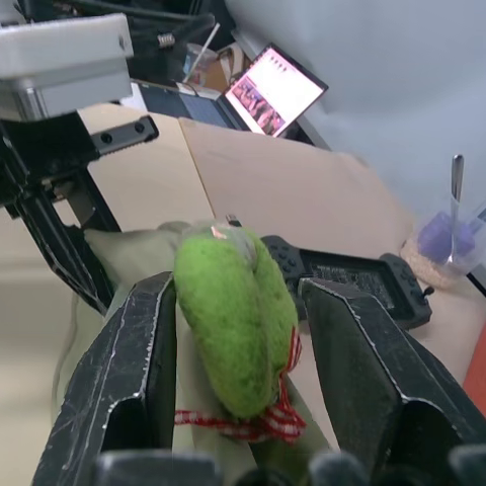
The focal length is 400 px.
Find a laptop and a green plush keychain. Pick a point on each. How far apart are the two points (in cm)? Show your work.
Laptop: pixel (273, 91), depth ≈ 102.7 cm
Green plush keychain: pixel (236, 303), depth ≈ 8.3 cm
Difference across the image ≈ 43.6 cm
Depth difference = 102.7 - 8.3 = 94.4 cm
Straight-line distance = √(difference across the image² + depth difference²) = √(43.6² + 94.4²) = 104.0 cm
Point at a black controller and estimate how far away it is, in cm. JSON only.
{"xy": [387, 277], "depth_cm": 45.8}
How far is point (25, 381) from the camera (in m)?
0.26
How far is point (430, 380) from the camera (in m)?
0.06
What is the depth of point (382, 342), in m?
0.07
